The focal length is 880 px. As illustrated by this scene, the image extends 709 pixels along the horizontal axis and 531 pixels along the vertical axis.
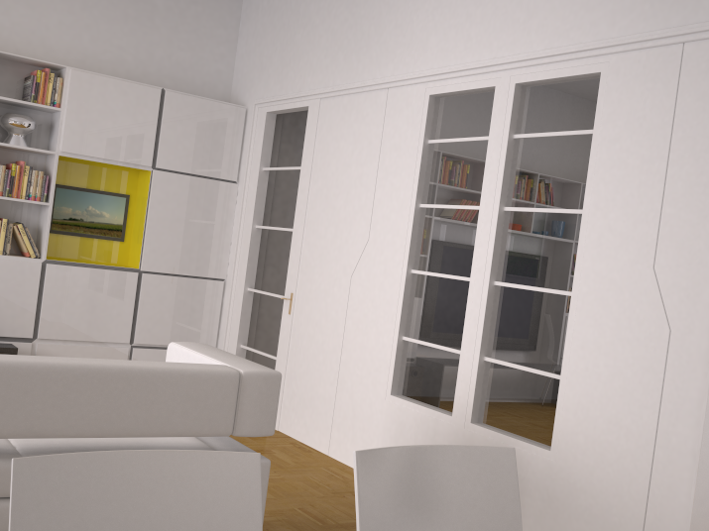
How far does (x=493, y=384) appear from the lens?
4.65 m

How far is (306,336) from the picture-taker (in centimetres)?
626

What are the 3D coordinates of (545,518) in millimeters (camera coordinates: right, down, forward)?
(920, 1218, 4183)

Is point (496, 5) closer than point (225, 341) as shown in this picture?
Yes

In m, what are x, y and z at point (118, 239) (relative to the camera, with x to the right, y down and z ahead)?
(-1.93, -0.21, 7.27)

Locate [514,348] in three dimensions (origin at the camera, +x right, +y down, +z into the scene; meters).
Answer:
(0.83, 0.43, 4.55)

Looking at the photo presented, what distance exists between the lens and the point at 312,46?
663cm

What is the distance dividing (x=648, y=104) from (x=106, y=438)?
272cm

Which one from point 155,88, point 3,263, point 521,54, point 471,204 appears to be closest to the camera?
point 521,54

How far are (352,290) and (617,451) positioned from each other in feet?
7.80

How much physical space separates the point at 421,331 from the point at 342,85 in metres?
1.96

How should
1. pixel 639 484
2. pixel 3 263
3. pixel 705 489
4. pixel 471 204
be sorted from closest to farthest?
1. pixel 705 489
2. pixel 639 484
3. pixel 471 204
4. pixel 3 263

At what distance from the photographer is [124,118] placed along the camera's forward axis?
273 inches

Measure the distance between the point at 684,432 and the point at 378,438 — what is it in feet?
7.29

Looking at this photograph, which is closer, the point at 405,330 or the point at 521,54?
the point at 521,54

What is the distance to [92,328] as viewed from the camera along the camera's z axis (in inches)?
272

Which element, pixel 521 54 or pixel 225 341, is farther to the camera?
pixel 225 341

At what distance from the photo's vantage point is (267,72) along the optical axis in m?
7.24

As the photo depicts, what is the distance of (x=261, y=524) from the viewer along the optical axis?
1.74 meters

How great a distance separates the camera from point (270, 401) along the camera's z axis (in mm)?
3480

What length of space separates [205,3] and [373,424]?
413cm

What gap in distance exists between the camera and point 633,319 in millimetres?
3869

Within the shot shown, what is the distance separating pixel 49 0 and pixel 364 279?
3.47 meters
